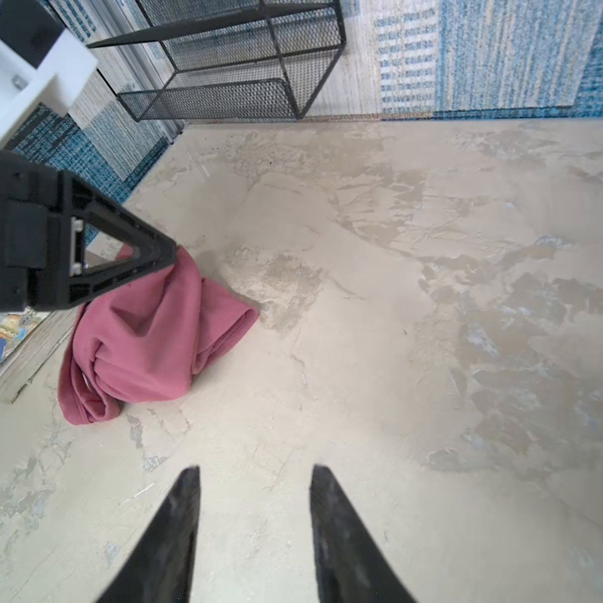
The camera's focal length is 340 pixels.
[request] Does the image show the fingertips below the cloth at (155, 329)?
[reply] yes
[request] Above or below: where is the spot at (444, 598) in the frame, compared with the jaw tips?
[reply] below
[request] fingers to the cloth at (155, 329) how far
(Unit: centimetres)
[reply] 22.7 cm
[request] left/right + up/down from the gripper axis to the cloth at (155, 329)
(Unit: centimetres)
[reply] 8.6 cm left / 7.3 cm down
